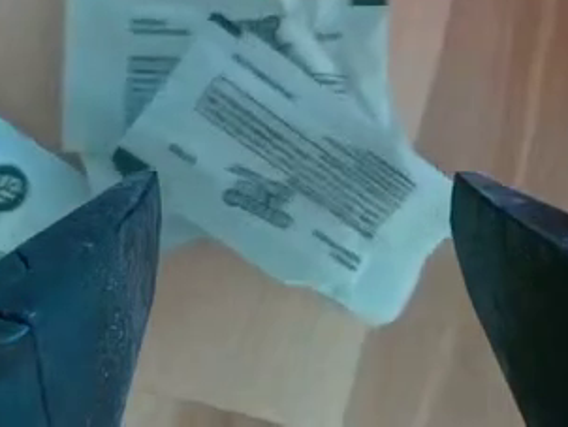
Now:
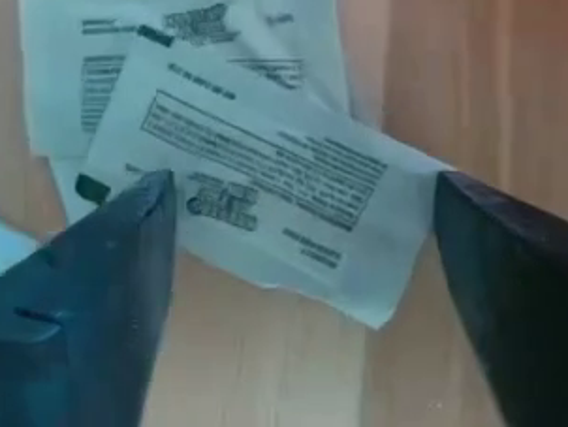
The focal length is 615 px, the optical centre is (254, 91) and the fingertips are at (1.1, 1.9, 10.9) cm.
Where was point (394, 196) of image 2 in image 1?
[415, 212]
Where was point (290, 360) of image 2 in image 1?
[295, 351]
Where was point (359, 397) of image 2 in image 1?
[351, 390]
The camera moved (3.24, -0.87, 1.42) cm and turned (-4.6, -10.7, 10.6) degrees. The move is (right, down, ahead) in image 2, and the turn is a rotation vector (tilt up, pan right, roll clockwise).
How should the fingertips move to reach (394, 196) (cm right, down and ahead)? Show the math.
Same point in image 1: (415, 212)
Lens distortion: small
With the camera's turn undone = (415, 212) rotated by (4.6, 10.7, -10.6) degrees = (559, 124)
Disparity in x = 559 - 394 = 165 px
Pixels from centre = 559 - 254 = 305 px
Depth = (focal length * move right - pixels from centre * move ahead) / disparity = (615 * 3.24 - 305 * 1.42) / 165 = (1992.6 - 433.1) / 165 = 1559.5 / 165 = 9.5 cm
Right of the camera = (x - centre x) * depth / focal length = (394 - 254) * 9.5 / 615 = 2.2 cm
Down from the camera = (y - centre y) * depth / focal length = (196 - 91) * 9.5 / 615 = 1.6 cm
From the fingertips = (right, down, depth) - fingertips = (2.2, 1.6, 9.5) - (1.1, 1.9, 10.9) = (1.1, -0.3, -1.4) cm
Between the fingers? yes
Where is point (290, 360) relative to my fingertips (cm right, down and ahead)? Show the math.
Same point in image 1: (295, 351)
Lens distortion: small
With the camera's turn undone = (295, 351) rotated by (4.6, 10.7, -10.6) degrees = (453, 281)
Disparity in x = 453 - 290 = 163 px
Pixels from centre = 453 - 254 = 199 px
Depth = (focal length * move right - pixels from centre * move ahead) / disparity = (615 * 3.24 - 199 * 1.42) / 163 = (1992.6 - 282.58) / 163 = 1710.02 / 163 = 10.5 cm
Right of the camera = (x - centre x) * depth / focal length = (290 - 254) * 10.5 / 615 = 0.6 cm
Down from the camera = (y - centre y) * depth / focal length = (360 - 91) * 10.5 / 615 = 4.6 cm
From the fingertips = (right, down, depth) - fingertips = (0.6, 4.6, 10.5) - (1.1, 1.9, 10.9) = (-0.5, 2.7, -0.4) cm
Between the fingers? no
